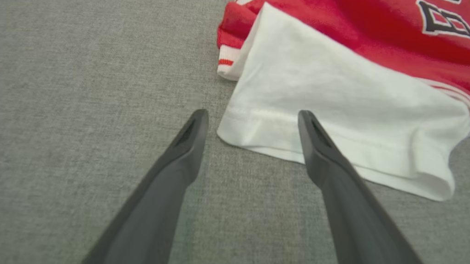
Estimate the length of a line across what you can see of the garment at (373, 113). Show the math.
True size ~ 13.1 cm
Edge pixels: (233, 69), (459, 141)
Apparent size = sqrt((459 - 233)**2 + (141 - 69)**2) = 237 px
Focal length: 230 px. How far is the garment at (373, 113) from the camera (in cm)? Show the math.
Depth = focal length * true size / apparent size = 230 * 13.1 / 237 = 12.7 cm
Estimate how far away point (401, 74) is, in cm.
12.0
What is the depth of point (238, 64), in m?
0.120
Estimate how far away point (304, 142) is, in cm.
9.5
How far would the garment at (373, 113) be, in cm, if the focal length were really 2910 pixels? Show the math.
Depth = focal length * true size / apparent size = 2910 * 13.1 / 237 = 160.8 cm
